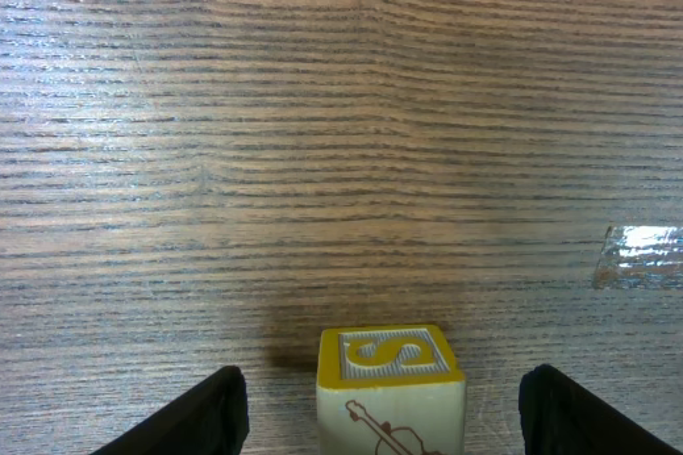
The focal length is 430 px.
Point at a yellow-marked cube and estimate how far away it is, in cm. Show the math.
Pixel: (392, 383)
Endpoints: (317, 399), (465, 399)
Apparent size = 465 − 317 = 148 px
Actual size ≈ 2.9 cm
Distance from the camera = focal length × actual size / apparent size = 430 × 2.9 / 148 = 8.4 cm
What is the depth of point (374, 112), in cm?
10.1
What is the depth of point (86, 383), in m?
0.10
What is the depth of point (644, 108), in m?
0.11
